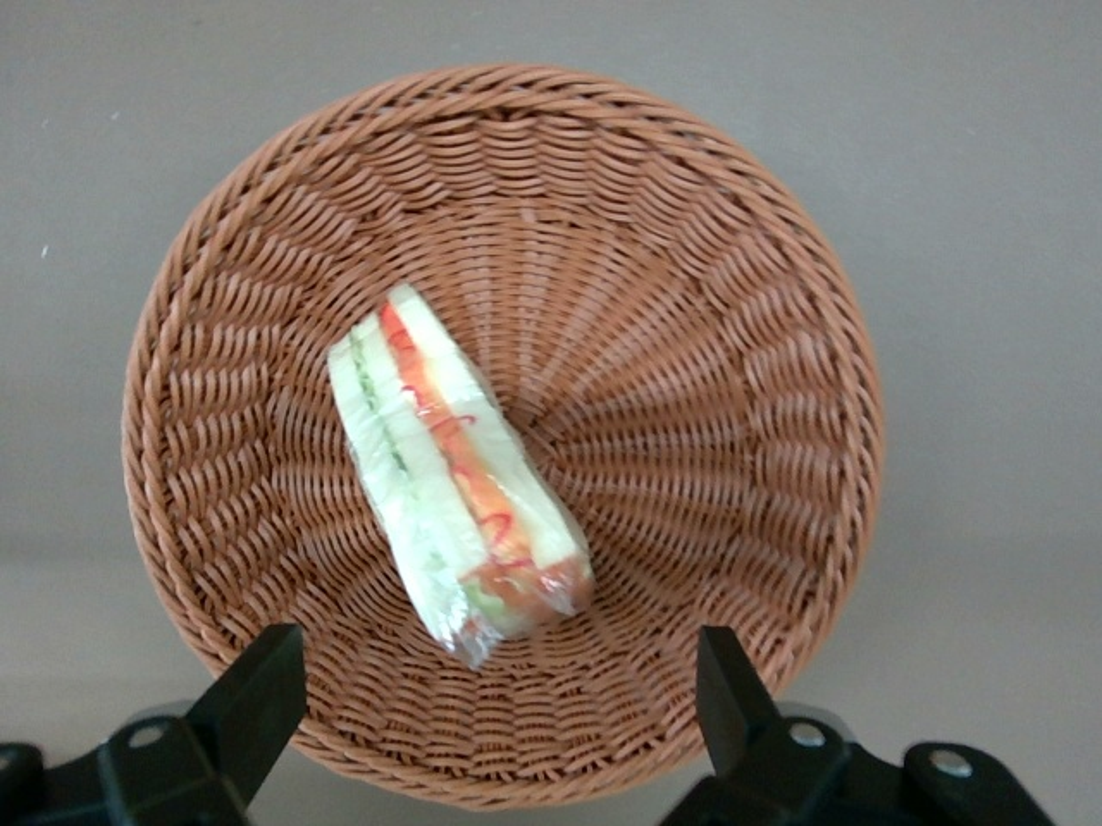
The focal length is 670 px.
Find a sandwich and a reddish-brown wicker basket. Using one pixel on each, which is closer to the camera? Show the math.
Sandwich: at (453, 474), depth ≈ 20.6 cm
Reddish-brown wicker basket: at (724, 362), depth ≈ 28.9 cm
Depths: 20.6 < 28.9
Closer to the camera: sandwich
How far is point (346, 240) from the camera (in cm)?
28.0
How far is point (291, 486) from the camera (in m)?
0.30
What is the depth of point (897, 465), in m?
0.31
